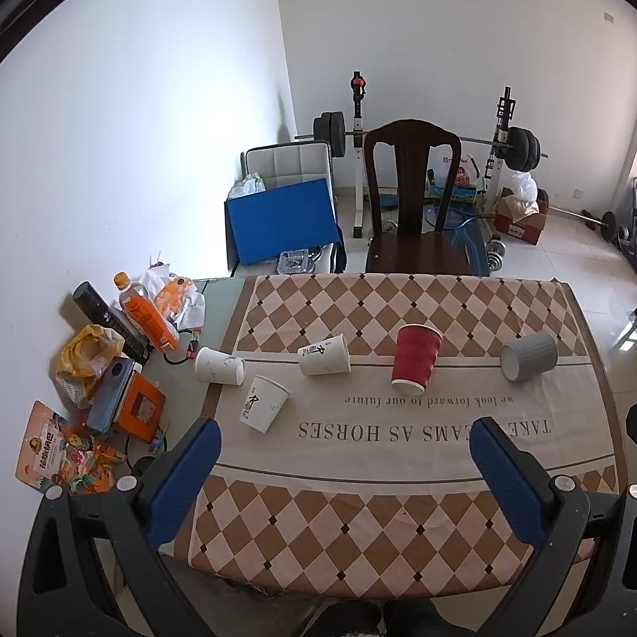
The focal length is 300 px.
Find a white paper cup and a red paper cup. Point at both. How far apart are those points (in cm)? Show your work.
White paper cup: at (265, 397), depth ≈ 49.8 cm
Red paper cup: at (419, 344), depth ≈ 52.3 cm
Gap across the image ≈ 28.1 cm
Depth gap = 52.3 - 49.8 = 2.5 cm
Straight-line distance = √(gap across the image² + depth gap²) = √(28.1² + 2.5²) = 28.2 cm
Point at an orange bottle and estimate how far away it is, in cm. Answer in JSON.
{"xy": [134, 297], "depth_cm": 49.7}
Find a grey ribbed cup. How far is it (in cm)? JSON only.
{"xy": [531, 355], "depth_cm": 48.8}
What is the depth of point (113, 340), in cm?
47.8
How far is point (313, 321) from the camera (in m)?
0.668
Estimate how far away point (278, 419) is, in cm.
53.4
